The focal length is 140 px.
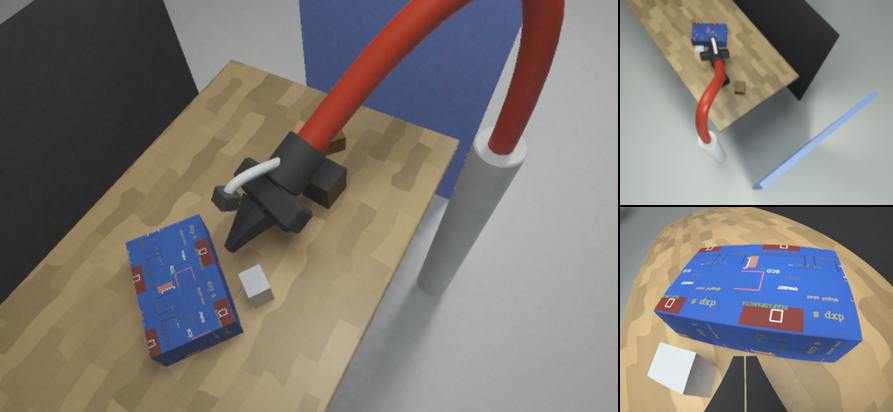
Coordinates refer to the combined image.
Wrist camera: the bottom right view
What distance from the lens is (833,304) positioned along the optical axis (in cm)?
9.5

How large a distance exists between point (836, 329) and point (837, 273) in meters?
0.062

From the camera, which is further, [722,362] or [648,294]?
[648,294]

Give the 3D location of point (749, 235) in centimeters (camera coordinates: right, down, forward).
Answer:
(-1.3, -18.4, 30.8)

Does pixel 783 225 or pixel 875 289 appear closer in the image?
pixel 875 289

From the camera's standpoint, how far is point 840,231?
1.225ft

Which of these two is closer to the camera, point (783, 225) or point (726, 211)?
point (783, 225)

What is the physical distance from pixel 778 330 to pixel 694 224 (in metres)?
0.629

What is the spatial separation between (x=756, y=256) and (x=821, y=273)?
0.230 feet

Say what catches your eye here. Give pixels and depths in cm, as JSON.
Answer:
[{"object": "block", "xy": [683, 371], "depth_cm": 8.1}, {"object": "box", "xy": [765, 302], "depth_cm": 10.3}]

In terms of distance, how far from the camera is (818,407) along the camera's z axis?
96 mm

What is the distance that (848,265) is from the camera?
0.208 meters

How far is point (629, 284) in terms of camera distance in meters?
1.487

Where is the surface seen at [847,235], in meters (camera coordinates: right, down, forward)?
(0.319, -0.249, 0.355)

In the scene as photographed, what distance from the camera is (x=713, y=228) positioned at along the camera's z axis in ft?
1.269

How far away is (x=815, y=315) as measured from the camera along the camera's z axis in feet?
0.299

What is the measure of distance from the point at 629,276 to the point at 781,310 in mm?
2855

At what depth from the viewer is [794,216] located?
1.792ft
